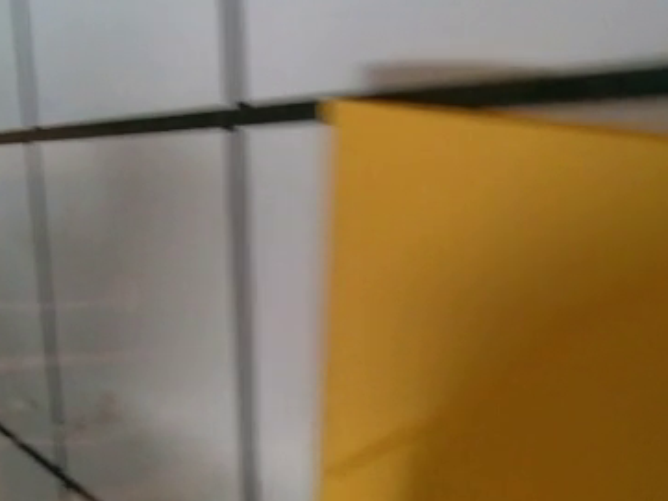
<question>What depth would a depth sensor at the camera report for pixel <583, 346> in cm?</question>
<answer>7.8</answer>
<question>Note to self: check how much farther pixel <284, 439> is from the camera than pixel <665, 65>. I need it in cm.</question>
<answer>5.6</answer>
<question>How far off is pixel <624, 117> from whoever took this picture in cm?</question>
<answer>7.7</answer>
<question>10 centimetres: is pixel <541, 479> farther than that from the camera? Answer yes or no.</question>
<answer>No</answer>
